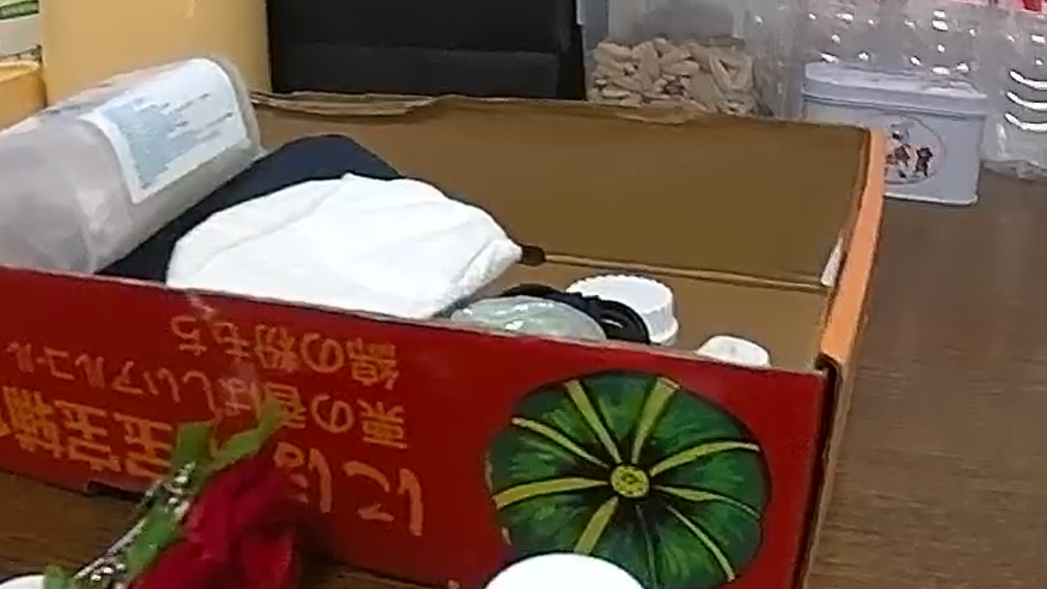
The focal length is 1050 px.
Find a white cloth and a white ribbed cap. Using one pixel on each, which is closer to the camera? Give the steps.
White cloth: at (370, 248), depth ≈ 28.8 cm
White ribbed cap: at (659, 304), depth ≈ 36.0 cm
Comparison: 28.8 < 36.0
Closer: white cloth
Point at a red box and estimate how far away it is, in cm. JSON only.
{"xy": [440, 450], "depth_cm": 22.2}
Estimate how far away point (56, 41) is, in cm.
53.2
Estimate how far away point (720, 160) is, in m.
0.41
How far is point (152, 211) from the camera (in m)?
0.28
